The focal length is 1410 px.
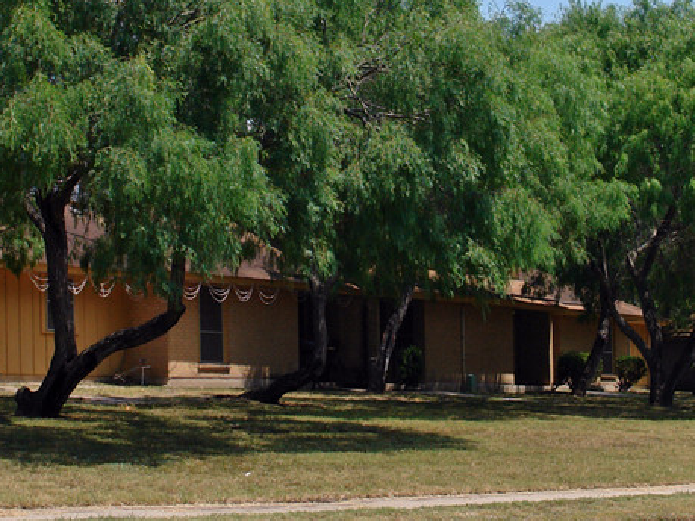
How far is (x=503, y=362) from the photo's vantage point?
4330 cm

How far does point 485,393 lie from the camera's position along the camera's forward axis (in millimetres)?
40057

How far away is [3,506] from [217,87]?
20.4 feet

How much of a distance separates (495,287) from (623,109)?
6.75 metres

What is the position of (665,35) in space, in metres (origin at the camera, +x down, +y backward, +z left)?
(-5.02, -30.89, -7.11)

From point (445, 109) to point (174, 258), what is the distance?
4270 millimetres

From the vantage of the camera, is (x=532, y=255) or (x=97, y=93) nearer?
(x=97, y=93)

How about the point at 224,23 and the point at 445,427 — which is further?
the point at 445,427

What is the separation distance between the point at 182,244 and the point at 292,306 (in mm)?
20293

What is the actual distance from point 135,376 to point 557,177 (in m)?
14.5

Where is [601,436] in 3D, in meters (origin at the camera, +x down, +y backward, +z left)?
(3.04, -24.35, -4.40)

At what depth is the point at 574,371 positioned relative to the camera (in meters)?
43.5

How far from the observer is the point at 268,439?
69.8 ft

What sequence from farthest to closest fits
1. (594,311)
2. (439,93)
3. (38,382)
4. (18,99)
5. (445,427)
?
(594,311), (38,382), (445,427), (439,93), (18,99)

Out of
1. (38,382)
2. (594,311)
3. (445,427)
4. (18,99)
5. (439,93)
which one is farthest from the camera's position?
(594,311)

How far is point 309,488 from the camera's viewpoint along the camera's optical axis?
15.8 m

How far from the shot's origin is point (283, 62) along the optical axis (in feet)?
58.1

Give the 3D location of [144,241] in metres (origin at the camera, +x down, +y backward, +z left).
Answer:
(-0.24, -17.13, 2.44)

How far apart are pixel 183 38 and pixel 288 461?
5572 mm

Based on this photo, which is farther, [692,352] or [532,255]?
[692,352]

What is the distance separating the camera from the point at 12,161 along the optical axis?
17.1 metres

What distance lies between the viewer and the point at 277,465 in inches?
703

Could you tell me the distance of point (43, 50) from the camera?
55.2 feet
